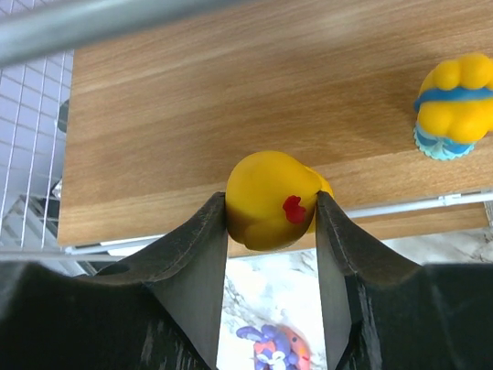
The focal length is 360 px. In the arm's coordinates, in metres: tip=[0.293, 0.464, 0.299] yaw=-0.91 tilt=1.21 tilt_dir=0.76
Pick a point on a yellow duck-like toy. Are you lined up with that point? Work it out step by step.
Yellow duck-like toy: at (272, 190)
Going straight down, the gripper lands at: (273, 201)
Error right in the picture ≈ 0.005 m
Error up in the picture ≈ 0.000 m
Picture right, in the arm's axes = (cos(yaw), sin(yaw)) = (cos(-0.91), sin(-0.91)) = (0.614, -0.790)
Picture up, in the arm's axes = (-sin(yaw), cos(yaw)) = (0.790, 0.614)
Move = error right · picture right + error up · picture up = 0.005 · (0.614, -0.790) + 0.000 · (0.790, 0.614) = (0.003, -0.004) m
New position = tip + move = (0.293, 0.464) + (0.003, -0.004) = (0.296, 0.460) m
Distance to move = √(0.003² + (-0.004)²) = 0.005 m
Lined up (within 0.02 m)? 0.005 < 0.02, so yes
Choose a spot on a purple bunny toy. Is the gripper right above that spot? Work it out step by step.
Purple bunny toy: at (273, 353)
Going straight down, the gripper lands at: (273, 201)
Error right in the picture ≈ -0.073 m
Error up in the picture ≈ -0.104 m
Picture right, in the arm's axes = (cos(yaw), sin(yaw)) = (cos(-0.91), sin(-0.91)) = (0.614, -0.790)
Picture up, in the arm's axes = (-sin(yaw), cos(yaw)) = (0.790, 0.614)
Move = error right · picture right + error up · picture up = -0.073 · (0.614, -0.790) + (-0.104) · (0.790, 0.614) = (-0.127, -0.006) m
New position = tip + move = (0.293, 0.464) + (-0.127, -0.006) = (0.166, 0.458) m
Distance to move = √((-0.127)² + (-0.006)²) = 0.127 m
Lined up (within 0.02 m)? 0.127 ≥ 0.02, so no
